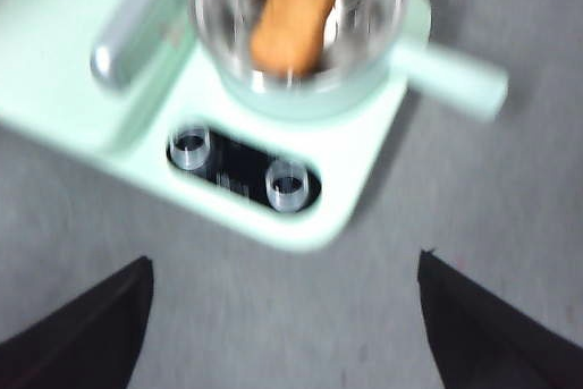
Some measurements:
(1) wrist camera vertical offset from the tool axis to the orange-brown potato seen at column 287, row 40
Report lengths in mm.
Solution: 14 mm up.
(2) Is the gripper going to be short of the orange-brown potato seen at column 287, row 40 even after moving 440 mm in the direction it points?
[A] No
[B] Yes
Solution: [A]
